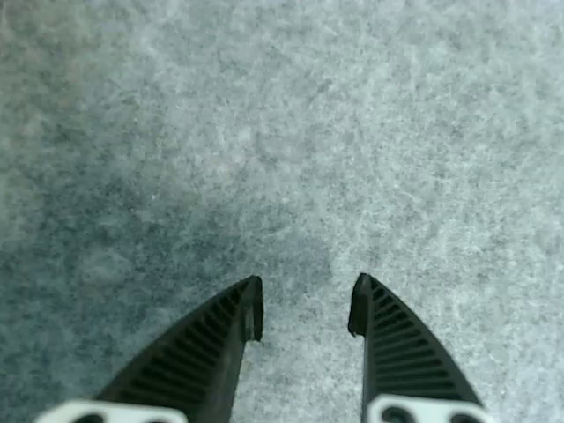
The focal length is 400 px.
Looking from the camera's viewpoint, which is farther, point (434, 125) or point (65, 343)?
point (434, 125)

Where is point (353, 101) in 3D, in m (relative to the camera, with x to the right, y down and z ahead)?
(0.023, -0.041, 0.148)

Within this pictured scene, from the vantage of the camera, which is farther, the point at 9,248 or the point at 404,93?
the point at 404,93

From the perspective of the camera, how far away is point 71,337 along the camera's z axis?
4.87 inches

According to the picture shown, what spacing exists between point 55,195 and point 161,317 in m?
0.052

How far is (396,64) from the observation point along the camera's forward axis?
153mm

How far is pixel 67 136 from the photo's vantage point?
0.430ft

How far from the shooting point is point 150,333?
0.128 meters

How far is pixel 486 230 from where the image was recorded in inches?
5.97

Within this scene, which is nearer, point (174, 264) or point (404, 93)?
point (174, 264)

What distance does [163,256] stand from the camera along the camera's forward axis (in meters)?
0.131

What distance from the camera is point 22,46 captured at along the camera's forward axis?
13.3cm

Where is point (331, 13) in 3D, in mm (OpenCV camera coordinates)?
(15, -75, 152)

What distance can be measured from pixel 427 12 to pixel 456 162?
0.202 ft

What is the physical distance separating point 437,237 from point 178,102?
105 mm

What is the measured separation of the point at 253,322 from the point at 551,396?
0.119 metres

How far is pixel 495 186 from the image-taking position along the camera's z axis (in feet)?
0.506

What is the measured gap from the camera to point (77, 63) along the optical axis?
0.135m

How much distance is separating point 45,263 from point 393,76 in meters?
0.137

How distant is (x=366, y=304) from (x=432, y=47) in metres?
0.107

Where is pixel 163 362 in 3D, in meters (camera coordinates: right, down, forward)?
(-0.028, 0.033, 0.087)
